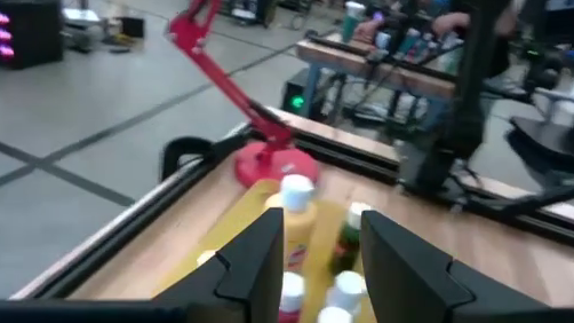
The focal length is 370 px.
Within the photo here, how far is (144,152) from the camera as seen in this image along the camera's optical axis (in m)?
2.189

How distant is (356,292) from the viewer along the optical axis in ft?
1.048

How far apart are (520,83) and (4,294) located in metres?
2.207

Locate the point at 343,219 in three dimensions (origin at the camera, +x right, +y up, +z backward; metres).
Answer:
(0.073, -0.075, -0.479)

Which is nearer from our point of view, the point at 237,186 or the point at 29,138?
the point at 237,186

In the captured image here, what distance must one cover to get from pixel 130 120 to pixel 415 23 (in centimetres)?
185.5

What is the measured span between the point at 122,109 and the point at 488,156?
2.707m

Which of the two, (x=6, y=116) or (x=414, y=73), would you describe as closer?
(x=414, y=73)

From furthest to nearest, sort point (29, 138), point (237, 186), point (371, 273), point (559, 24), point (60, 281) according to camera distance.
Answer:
point (29, 138)
point (237, 186)
point (60, 281)
point (559, 24)
point (371, 273)

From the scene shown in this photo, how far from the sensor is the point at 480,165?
262.9 centimetres

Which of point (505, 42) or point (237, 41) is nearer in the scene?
point (505, 42)

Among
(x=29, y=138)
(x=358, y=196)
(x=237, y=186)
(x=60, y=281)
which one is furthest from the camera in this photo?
(x=29, y=138)

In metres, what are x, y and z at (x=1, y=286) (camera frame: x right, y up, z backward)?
(-0.985, -0.433, -1.266)

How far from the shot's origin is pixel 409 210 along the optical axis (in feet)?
2.114

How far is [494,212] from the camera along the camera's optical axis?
66.6 cm

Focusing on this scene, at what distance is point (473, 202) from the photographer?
671mm

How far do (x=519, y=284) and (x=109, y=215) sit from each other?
1.616 metres

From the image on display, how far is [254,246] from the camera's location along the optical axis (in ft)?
0.258

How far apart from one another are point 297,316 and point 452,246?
358mm

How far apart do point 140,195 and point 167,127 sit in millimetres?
787

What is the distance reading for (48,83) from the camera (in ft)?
9.005

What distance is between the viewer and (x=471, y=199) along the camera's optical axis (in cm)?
67.3

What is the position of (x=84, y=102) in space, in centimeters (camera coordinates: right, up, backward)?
(-141.5, 41.0, -258.8)
